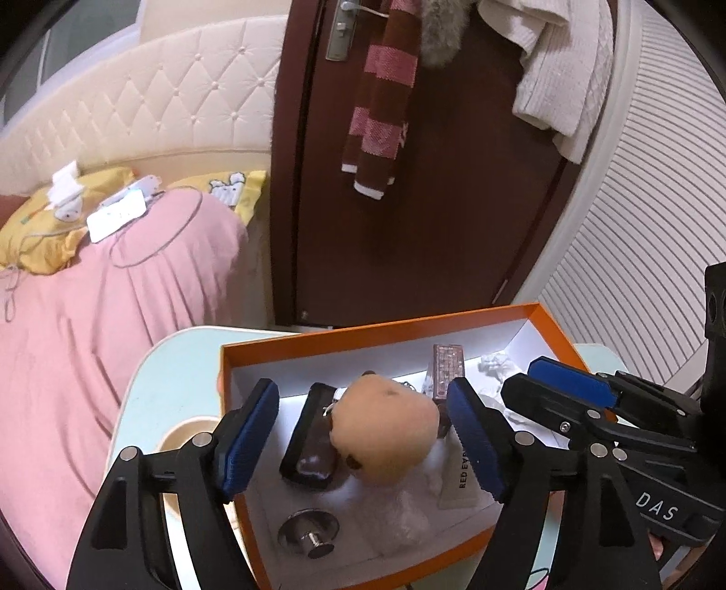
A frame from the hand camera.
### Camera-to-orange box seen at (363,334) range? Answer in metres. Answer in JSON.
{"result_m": 0.153}

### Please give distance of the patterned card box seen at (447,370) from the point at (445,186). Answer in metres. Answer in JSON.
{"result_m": 0.591}

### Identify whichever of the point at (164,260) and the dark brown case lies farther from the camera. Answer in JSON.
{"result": "point at (164,260)"}

